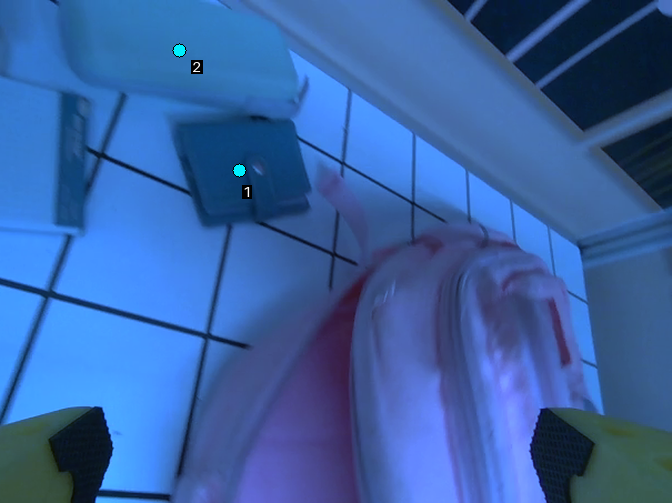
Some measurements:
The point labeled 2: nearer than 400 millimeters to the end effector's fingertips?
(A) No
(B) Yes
(B)

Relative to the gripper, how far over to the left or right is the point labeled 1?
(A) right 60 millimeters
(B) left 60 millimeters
(B)

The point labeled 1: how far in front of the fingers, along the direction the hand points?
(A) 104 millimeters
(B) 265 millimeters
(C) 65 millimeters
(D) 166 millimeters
(B)

